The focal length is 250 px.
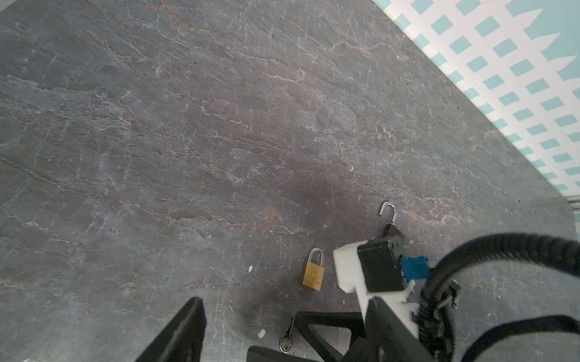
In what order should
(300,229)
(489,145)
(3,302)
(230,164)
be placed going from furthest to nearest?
(489,145)
(300,229)
(230,164)
(3,302)

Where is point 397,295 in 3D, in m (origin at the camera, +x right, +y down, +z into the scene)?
(0.072, 0.071, 0.172)

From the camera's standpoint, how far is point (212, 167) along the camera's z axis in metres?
0.267

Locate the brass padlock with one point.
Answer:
[313, 274]

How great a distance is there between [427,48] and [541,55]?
0.204 metres

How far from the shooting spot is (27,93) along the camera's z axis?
8.09 inches

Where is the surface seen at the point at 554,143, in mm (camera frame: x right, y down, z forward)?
(660, -88, 634)

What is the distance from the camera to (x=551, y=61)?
0.493 m

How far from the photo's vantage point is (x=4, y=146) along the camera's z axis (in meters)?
0.193

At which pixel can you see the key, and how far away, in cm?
[287, 341], 26.8 cm

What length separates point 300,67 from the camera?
1.164ft

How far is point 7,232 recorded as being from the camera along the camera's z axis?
18.5 centimetres

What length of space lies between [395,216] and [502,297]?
28.1 centimetres

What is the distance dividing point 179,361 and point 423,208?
1.397 ft

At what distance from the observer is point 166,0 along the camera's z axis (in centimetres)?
28.1

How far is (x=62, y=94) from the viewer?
0.711 feet

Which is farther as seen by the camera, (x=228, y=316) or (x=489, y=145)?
(x=489, y=145)

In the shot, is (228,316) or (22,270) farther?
(228,316)

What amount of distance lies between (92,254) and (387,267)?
9.19 inches
